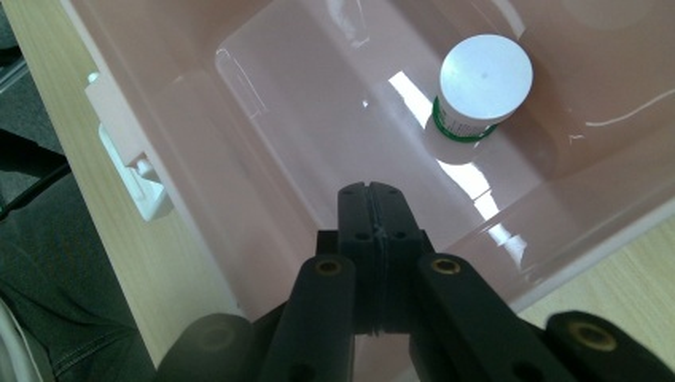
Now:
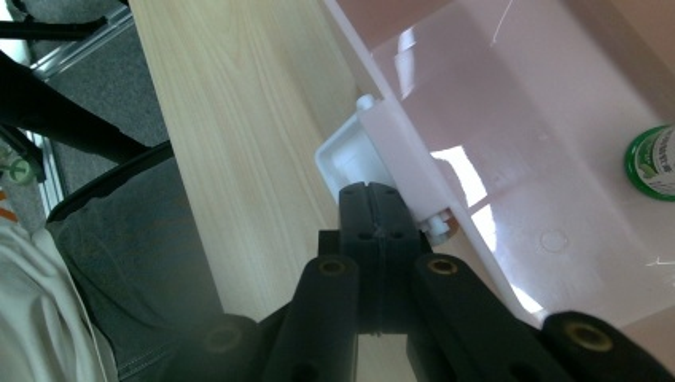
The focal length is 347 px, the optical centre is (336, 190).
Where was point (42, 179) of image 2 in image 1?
out of view
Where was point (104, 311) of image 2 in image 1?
[30, 314]
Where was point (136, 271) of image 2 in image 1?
[58, 271]
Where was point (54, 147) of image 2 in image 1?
out of view
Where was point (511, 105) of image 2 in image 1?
[341, 73]
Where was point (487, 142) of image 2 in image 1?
[325, 106]
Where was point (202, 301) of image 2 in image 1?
hidden
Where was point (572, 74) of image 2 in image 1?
[385, 41]
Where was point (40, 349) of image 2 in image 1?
out of view
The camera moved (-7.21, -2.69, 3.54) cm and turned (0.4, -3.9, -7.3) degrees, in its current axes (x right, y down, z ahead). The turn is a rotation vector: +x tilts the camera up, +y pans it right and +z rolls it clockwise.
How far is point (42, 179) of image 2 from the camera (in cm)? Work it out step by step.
Same point in image 1: out of view, so can't triangulate
Depth by eye ≈ 120.8 cm
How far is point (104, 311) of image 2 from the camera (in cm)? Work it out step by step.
Same point in image 1: (30, 314)
Lens distortion: small
With the camera's turn undone = (30, 314) rotated by (-0.4, 3.9, 7.3) degrees = (57, 273)
Disparity in x = 57 - 104 = -47 px
Pixels from centre = 57 - 336 = -279 px
Depth = (focal length · move right - pixels from centre · move ahead) / disparity = (347 · (-7.21) - (-279) · 3.54) / (-47) = (-2501.87 - (-987.66)) / (-47) = -1514.21 / (-47) = 32.2 cm
